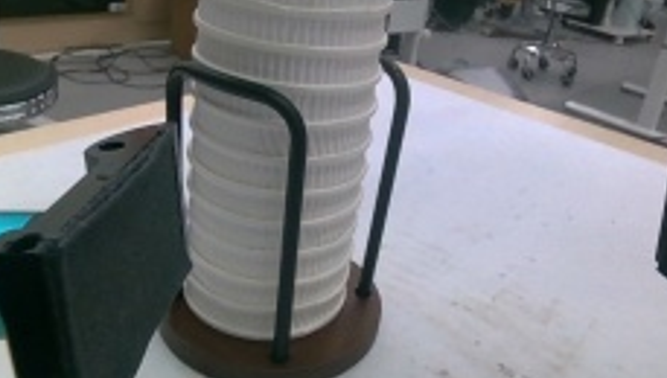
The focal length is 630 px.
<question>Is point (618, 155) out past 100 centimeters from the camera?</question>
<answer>No.</answer>
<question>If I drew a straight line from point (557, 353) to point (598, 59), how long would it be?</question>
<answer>394 centimeters.</answer>
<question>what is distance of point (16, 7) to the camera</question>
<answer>247 centimeters.</answer>
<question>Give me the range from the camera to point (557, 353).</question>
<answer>32 centimeters.</answer>
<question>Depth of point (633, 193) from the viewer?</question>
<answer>51 centimeters.</answer>
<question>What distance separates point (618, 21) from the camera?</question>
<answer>428 centimeters.</answer>
